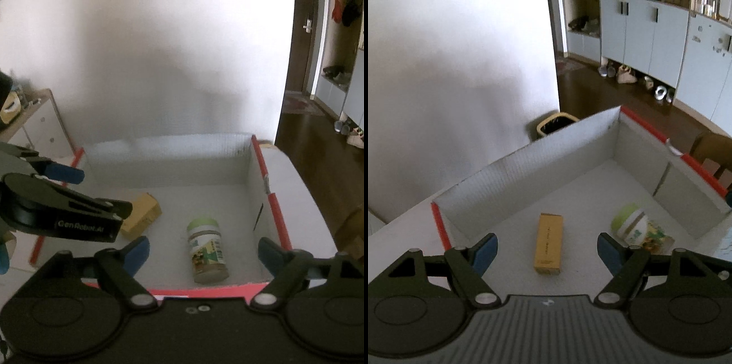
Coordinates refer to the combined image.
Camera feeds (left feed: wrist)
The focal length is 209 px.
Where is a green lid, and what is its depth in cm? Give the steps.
Position in the image: (202, 223)
Edges: (187, 225), (216, 221)
Apparent size = sqrt((216 - 187)**2 + (225 - 221)**2) = 29 px
Real size ~ 3.8 cm
Distance from the camera = focal length * real size / apparent size = 209 * 3.8 / 29 = 27.4 cm
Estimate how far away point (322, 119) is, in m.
1.996
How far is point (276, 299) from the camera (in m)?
0.061
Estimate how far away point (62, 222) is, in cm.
9.3
